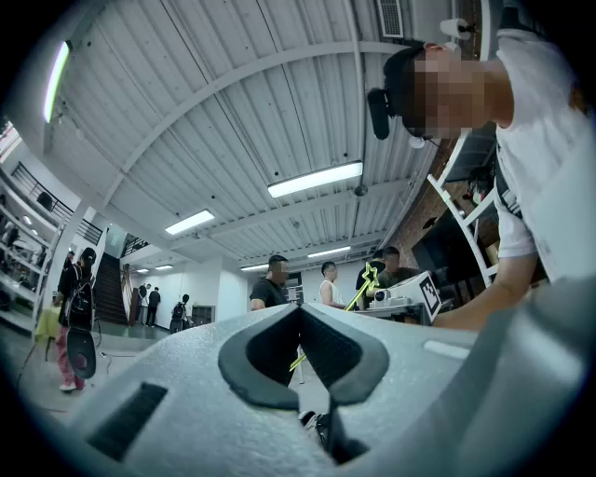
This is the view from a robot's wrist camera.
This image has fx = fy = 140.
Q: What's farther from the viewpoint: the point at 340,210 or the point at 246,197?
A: the point at 340,210
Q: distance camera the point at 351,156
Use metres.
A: 1.89 meters
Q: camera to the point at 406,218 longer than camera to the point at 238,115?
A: yep
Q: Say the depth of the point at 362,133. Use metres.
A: 1.44 meters
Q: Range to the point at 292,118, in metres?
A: 1.38 meters
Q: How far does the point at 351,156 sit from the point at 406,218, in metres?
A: 2.11 meters
